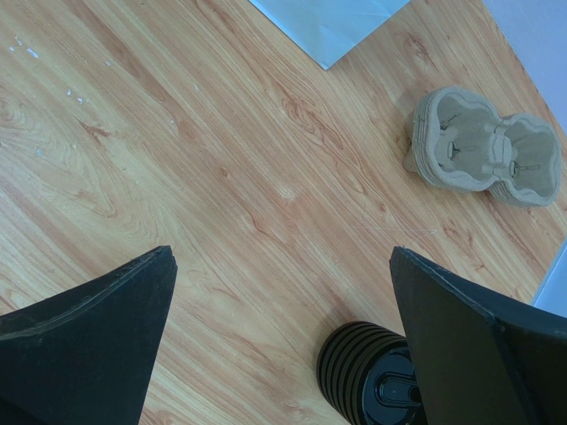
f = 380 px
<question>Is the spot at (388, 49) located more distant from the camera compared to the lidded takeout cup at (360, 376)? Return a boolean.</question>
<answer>True</answer>
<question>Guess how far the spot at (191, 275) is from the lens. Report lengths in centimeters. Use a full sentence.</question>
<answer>In camera coordinates, the spot at (191, 275) has a depth of 33.6 centimeters.</answer>
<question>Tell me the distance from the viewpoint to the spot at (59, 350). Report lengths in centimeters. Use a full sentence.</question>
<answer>The distance between the lens and the spot at (59, 350) is 7.4 centimeters.</answer>
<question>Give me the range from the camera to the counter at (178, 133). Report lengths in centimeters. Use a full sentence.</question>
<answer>Looking through the camera, the counter at (178, 133) is about 34.0 centimeters away.</answer>
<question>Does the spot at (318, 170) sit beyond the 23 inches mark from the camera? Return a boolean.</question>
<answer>False</answer>
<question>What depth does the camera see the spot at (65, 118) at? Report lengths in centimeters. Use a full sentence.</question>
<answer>The estimated depth of the spot at (65, 118) from the camera is 30.4 centimeters.</answer>
